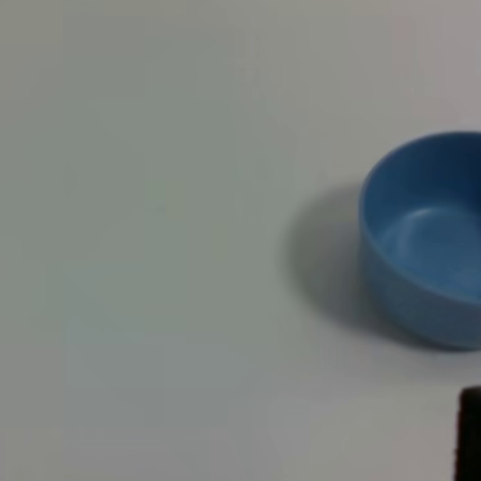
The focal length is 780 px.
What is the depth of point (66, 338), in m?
0.440
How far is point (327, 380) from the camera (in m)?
0.409
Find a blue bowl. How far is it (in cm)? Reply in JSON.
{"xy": [461, 241], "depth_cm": 44.5}
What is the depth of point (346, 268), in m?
0.455
